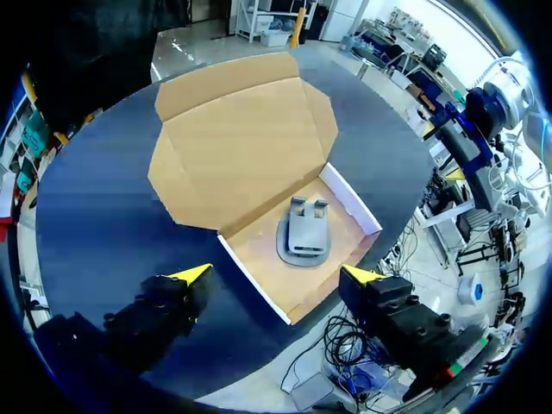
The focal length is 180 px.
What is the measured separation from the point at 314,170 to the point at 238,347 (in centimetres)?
28.4

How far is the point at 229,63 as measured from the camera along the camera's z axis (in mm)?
150

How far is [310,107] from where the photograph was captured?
23.0 centimetres

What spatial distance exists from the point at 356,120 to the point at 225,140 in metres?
0.363

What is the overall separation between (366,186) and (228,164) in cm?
25.9

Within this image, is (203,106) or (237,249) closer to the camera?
(203,106)

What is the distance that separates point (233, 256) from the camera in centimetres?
20.0

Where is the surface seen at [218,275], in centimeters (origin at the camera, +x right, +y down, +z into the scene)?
(-8.0, 9.9, 22.4)

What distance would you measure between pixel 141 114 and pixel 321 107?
39.4 cm

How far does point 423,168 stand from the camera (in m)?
0.399

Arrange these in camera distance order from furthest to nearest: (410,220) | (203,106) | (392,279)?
(410,220), (203,106), (392,279)

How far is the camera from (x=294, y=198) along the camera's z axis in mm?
256

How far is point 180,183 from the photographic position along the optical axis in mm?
168

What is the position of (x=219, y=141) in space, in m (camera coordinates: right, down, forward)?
(-0.062, -0.065, 0.181)

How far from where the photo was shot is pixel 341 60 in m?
2.253

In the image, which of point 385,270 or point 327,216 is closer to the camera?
point 327,216

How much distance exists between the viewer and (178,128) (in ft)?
0.498

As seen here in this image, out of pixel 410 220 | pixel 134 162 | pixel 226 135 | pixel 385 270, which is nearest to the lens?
pixel 226 135

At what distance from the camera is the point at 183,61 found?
1.640 m

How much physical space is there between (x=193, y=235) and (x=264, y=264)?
108 millimetres

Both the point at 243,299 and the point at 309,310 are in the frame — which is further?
the point at 243,299

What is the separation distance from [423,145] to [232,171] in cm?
62.8

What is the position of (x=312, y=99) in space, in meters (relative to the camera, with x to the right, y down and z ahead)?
(0.050, -0.146, 0.226)
